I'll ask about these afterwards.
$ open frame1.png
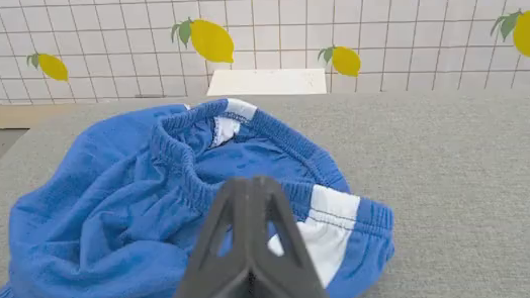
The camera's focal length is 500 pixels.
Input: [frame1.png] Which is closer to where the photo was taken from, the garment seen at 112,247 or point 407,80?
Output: The garment seen at 112,247.
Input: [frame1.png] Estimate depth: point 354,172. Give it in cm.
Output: 35.2 cm.
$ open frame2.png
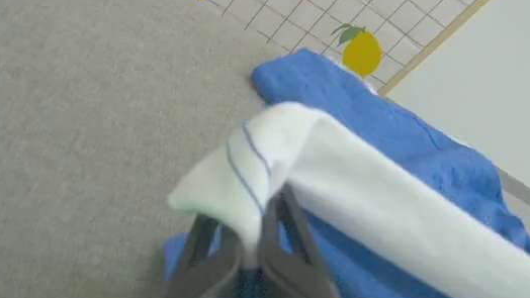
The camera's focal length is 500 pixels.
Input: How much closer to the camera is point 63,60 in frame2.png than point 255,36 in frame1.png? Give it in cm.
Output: 71.0 cm.
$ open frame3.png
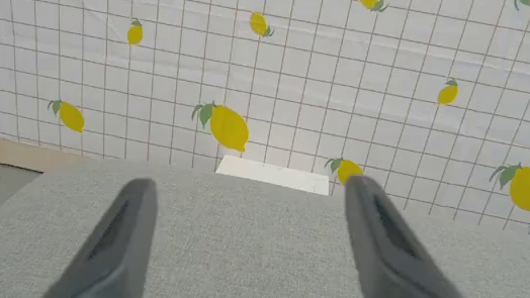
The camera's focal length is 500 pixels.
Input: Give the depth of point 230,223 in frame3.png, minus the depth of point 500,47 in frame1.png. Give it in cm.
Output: -52.5 cm.
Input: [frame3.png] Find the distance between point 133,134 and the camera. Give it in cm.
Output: 101.8 cm.
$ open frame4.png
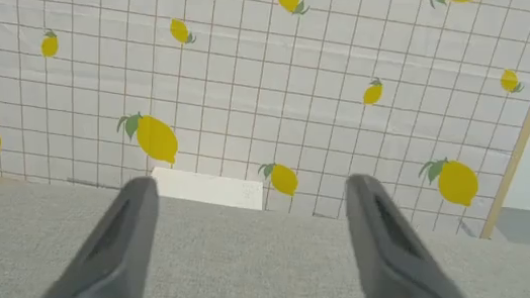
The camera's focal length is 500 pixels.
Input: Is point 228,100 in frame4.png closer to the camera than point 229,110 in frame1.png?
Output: No.
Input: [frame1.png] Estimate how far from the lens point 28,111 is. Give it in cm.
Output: 106.0 cm.
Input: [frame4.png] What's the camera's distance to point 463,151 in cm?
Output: 94.7 cm.
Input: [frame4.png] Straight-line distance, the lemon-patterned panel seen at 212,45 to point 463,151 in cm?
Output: 50.3 cm.
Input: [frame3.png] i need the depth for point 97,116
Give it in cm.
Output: 101.2 cm.
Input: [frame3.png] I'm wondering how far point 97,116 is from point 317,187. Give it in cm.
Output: 47.3 cm.
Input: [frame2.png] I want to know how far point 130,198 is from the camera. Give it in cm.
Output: 19.7 cm.
